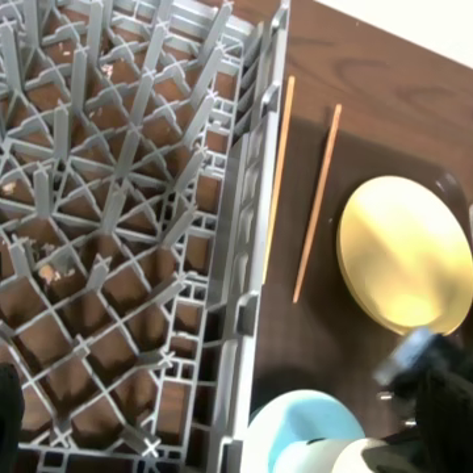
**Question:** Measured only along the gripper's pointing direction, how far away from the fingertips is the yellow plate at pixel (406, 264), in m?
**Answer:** 0.349 metres

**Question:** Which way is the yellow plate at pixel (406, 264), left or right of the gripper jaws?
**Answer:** right

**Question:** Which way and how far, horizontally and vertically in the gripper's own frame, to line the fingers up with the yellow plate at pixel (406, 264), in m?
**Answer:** 0.209 metres to the right; 0.168 metres down

